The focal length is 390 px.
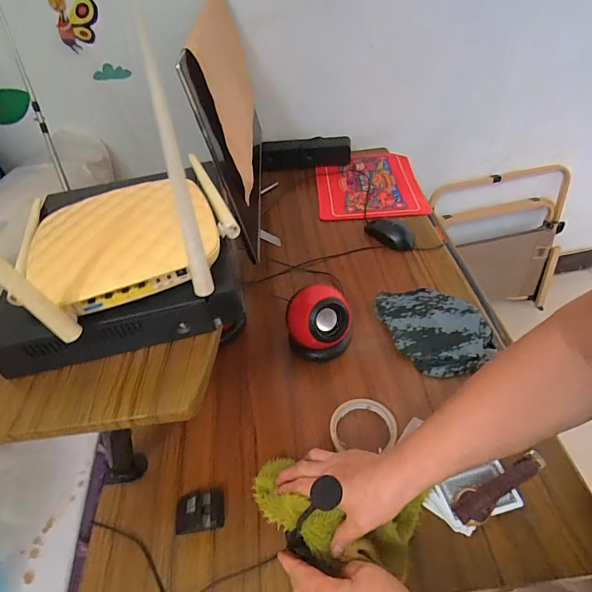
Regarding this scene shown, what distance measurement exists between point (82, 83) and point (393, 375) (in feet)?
3.181

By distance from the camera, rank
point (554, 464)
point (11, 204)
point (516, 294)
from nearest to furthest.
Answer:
point (554, 464)
point (11, 204)
point (516, 294)

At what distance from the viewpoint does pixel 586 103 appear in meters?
1.213

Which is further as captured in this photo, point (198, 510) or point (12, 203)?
point (12, 203)

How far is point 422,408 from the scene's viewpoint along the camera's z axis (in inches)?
21.98

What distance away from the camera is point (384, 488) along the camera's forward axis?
1.235 ft

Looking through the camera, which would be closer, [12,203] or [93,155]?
[12,203]

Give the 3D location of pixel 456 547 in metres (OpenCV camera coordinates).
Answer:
(0.178, 0.278, 0.428)

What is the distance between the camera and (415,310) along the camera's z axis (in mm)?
643

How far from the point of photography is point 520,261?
141.6 cm

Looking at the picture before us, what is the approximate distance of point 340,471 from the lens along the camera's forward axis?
411 millimetres

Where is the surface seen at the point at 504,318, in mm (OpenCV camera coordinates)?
(839, 90, 1555)

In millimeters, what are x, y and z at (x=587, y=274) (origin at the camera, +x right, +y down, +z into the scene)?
(1225, -90, 1622)

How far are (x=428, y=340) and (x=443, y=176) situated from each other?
84.2 cm

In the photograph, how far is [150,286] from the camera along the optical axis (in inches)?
13.20

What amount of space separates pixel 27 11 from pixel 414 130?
969 mm

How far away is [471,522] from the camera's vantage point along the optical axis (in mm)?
421

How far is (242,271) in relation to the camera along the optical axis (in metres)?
0.773

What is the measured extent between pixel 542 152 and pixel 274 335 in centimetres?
119.0

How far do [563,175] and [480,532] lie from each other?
125.2 centimetres

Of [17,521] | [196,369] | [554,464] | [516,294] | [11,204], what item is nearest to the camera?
[196,369]

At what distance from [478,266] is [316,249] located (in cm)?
82.4

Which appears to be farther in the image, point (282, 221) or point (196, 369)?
point (282, 221)
